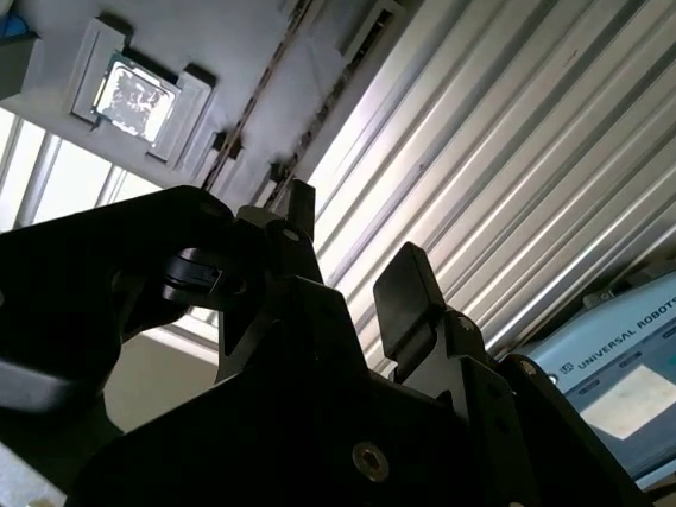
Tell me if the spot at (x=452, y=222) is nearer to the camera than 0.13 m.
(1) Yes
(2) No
(2) No
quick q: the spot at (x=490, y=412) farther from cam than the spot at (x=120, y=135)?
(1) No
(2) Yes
(1) No
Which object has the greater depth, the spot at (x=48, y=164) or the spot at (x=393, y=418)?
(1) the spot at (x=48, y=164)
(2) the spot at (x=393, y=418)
(1) the spot at (x=48, y=164)
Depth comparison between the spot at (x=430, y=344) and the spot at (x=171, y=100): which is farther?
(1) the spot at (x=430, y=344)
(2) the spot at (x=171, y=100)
(2) the spot at (x=171, y=100)
